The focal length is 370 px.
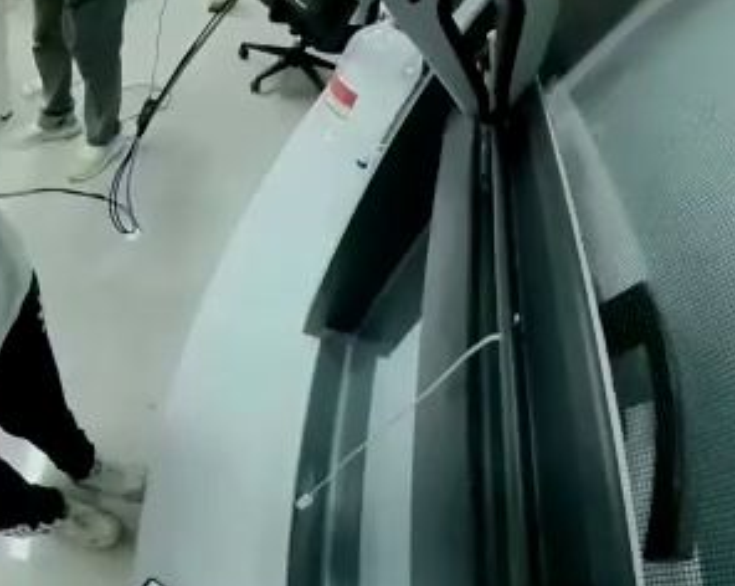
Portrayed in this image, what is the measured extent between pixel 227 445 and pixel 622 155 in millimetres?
832

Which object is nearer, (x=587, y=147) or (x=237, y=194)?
(x=587, y=147)

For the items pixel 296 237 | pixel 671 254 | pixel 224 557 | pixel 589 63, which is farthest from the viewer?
pixel 296 237

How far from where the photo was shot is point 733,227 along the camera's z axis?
0.446 feet

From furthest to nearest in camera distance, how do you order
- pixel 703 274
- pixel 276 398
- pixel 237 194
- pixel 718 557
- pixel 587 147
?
1. pixel 237 194
2. pixel 276 398
3. pixel 587 147
4. pixel 703 274
5. pixel 718 557

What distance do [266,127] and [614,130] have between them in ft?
5.760

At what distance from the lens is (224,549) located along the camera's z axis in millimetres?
672

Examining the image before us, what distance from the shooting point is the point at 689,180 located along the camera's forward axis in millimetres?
176

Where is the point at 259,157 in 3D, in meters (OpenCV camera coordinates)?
(-0.454, -0.555, 1.682)

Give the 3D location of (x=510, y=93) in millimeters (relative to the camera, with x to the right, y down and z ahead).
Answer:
(80, -133, 232)

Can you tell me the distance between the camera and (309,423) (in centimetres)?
83.3

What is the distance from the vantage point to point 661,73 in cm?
24.4

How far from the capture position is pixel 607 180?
249 millimetres

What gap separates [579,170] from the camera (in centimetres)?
28.6

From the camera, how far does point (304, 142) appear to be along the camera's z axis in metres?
1.234

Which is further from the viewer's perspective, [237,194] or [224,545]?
[237,194]

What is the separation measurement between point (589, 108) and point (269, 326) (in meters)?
0.783

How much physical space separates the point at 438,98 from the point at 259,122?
1498 mm

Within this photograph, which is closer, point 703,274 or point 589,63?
point 703,274

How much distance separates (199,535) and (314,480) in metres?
0.258

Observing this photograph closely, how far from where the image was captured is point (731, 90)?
170mm

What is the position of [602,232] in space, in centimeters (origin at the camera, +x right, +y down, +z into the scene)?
(15.3, -5.1, 22.9)

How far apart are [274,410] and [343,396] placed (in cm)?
15.5
